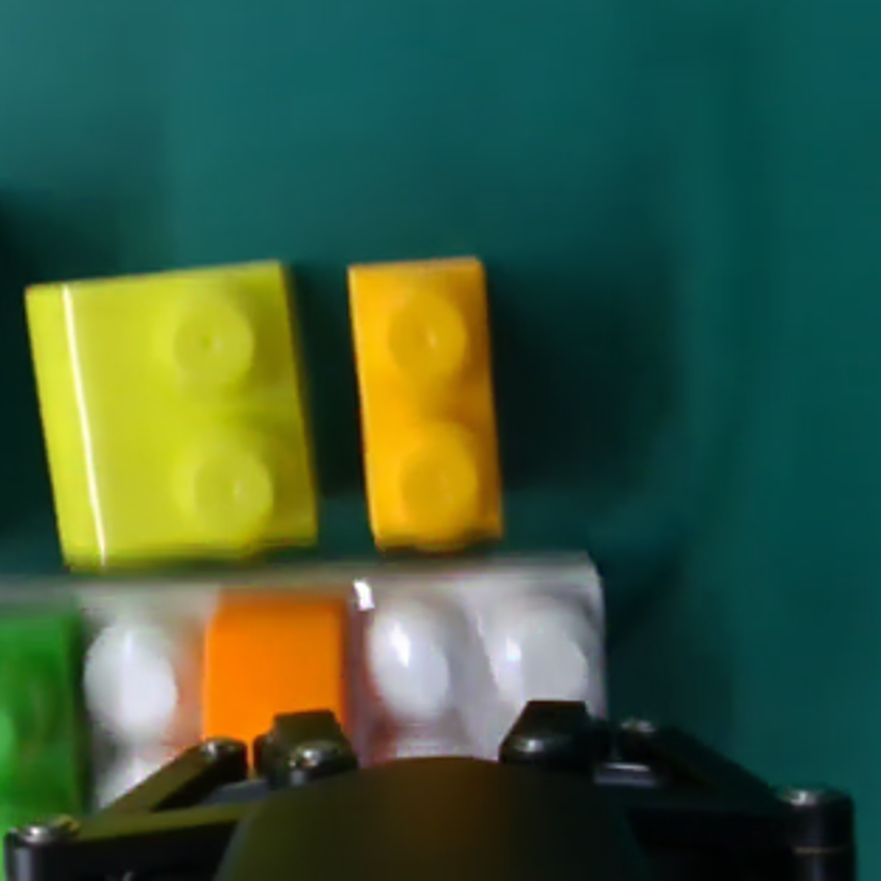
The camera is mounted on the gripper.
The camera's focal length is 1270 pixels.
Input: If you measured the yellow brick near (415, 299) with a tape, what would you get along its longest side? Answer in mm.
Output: 64 mm
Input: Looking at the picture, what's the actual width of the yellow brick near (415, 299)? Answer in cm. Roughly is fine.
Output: 3 cm
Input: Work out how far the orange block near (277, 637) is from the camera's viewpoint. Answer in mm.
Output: 295 mm
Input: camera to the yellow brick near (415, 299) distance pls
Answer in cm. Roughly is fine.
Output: 28 cm
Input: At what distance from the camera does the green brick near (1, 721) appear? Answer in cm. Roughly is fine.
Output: 28 cm
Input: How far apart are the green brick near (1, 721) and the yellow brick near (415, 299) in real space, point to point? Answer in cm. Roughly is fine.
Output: 13 cm
